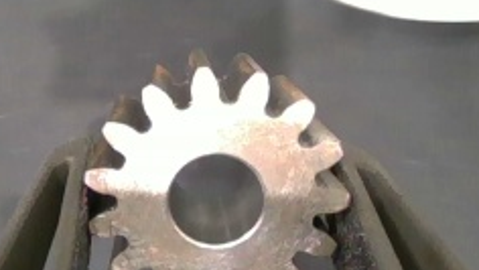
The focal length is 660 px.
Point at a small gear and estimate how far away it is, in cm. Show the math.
Pixel: (236, 128)
Edge pixels: (116, 103), (293, 258)
Size in pixels = √((293 - 116)² + (258 - 103)²) = 235 px
True size ≈ 3.8 cm
Distance = focal length · true size / size in pixels = 660 · 3.8 / 235 = 10.7 cm
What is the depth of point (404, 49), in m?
0.17
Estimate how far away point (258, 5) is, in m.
0.17
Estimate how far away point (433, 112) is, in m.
0.18
